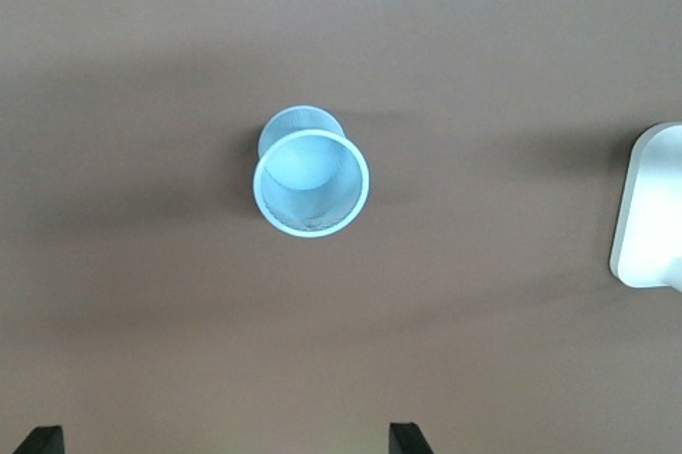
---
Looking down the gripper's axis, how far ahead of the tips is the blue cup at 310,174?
36.7 cm
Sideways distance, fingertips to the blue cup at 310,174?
right by 5.9 cm
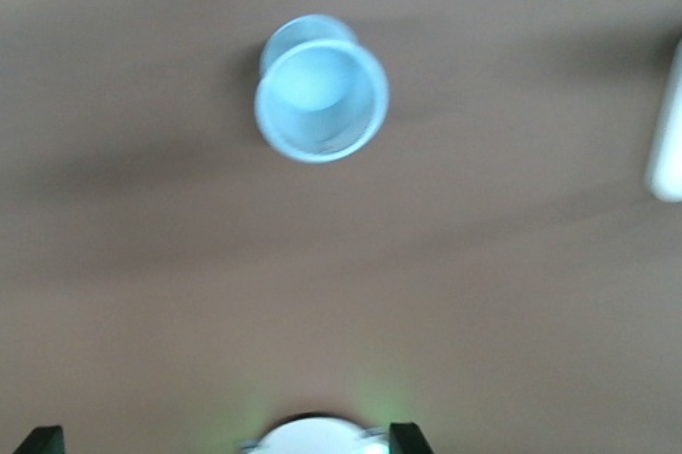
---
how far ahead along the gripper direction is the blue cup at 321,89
32.9 cm
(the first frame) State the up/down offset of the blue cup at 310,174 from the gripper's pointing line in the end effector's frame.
up by 7.3 cm
